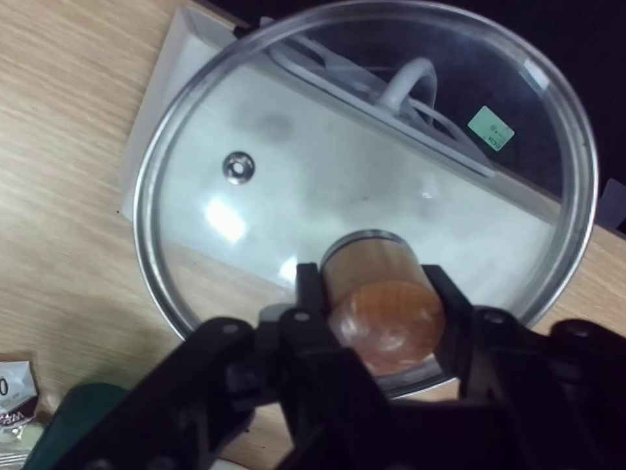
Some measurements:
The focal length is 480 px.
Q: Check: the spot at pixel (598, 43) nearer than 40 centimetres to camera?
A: no
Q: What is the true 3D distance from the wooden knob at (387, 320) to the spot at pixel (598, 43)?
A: Straight line: 111.3 centimetres.
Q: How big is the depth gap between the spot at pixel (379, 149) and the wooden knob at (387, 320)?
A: 5.0 centimetres farther.
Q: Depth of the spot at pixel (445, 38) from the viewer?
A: Its depth is about 16.8 centimetres.
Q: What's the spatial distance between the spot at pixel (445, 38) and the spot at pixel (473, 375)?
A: approx 11.3 centimetres
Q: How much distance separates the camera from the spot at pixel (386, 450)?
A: Approximately 7.3 centimetres.
